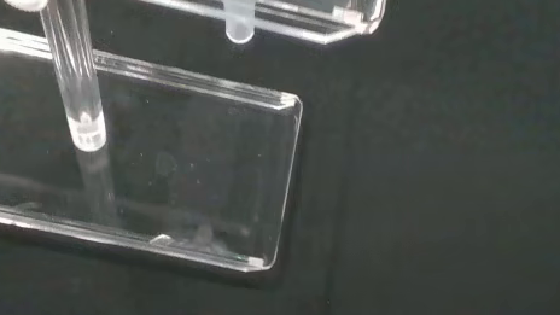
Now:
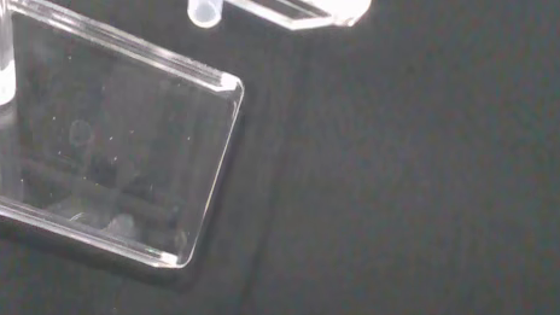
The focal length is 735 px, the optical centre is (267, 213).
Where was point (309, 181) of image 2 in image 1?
[374, 180]
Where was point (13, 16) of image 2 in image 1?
[97, 73]
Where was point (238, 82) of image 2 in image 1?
[296, 99]
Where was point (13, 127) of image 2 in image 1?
[108, 168]
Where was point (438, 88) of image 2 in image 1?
[486, 77]
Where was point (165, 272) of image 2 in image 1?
[254, 274]
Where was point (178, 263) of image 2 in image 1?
[264, 265]
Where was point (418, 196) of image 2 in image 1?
[479, 179]
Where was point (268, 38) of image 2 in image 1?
[319, 56]
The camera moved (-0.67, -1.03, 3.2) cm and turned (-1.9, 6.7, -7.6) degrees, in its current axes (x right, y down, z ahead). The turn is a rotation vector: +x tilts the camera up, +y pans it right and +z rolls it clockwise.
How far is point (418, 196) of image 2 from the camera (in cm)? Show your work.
Same point in image 1: (479, 179)
Lens distortion: small
Corrected for the turn = (479, 179) rotated by (1.9, -6.7, 7.6) degrees = (393, 178)
Parallax in x = 393 - 418 = -25 px
Pixels from centre = 393 - 267 = 126 px
Depth = (focal length · move right - pixels from centre · move ahead) / parallax = (735 · (-0.67) - 126 · 3.2) / (-25) = (-492.45 - 403.2) / (-25) = -895.65 / (-25) = 35.8 cm
